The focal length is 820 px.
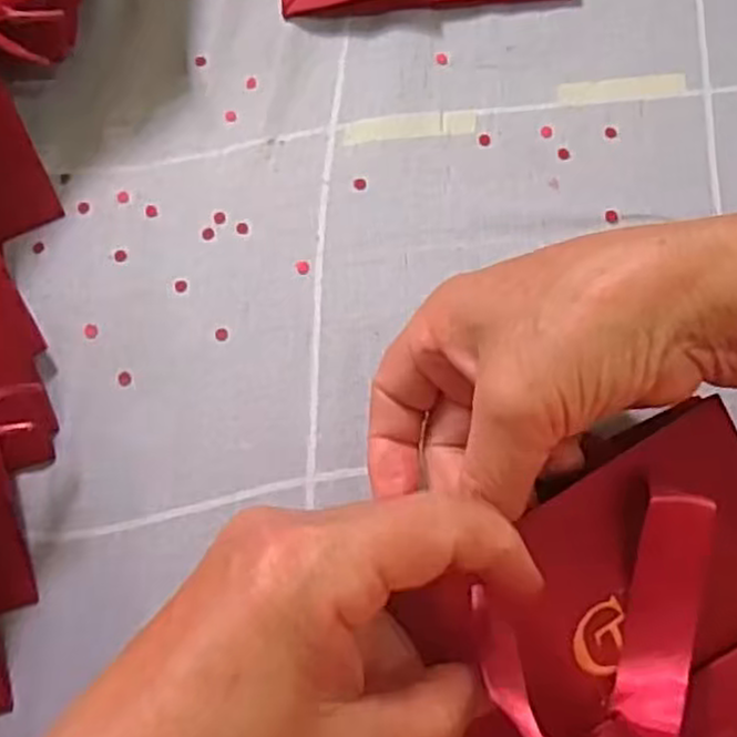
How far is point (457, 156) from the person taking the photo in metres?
0.349

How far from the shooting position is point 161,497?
32.2cm

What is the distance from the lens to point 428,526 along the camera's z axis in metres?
0.206

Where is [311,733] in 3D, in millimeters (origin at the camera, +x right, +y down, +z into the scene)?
(-11, 78, 194)

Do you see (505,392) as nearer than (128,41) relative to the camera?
Yes

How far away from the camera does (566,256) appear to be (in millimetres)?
232

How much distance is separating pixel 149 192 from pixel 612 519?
237 millimetres

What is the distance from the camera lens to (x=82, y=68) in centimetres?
39.3

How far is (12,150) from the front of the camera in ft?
1.167

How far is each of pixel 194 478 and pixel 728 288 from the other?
20.3 cm

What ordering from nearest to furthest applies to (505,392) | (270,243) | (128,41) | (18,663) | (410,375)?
(505,392), (410,375), (18,663), (270,243), (128,41)

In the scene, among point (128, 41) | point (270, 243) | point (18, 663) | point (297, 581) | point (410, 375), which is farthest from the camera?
point (128, 41)

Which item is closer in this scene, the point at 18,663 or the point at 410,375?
the point at 410,375

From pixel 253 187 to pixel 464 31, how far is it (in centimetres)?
12.4

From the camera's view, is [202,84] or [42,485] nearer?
[42,485]

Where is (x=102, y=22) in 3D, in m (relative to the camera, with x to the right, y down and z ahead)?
(-0.131, -0.171, 0.398)

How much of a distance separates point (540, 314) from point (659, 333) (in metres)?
0.033

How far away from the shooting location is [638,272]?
21.7cm

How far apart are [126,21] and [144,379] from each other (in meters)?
0.186

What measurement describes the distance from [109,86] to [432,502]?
27.7 centimetres

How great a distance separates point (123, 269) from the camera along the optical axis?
1.159 ft

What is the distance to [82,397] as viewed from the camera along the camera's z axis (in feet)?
1.111

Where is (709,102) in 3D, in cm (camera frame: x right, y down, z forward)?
(15.2, -11.8, 34.4)
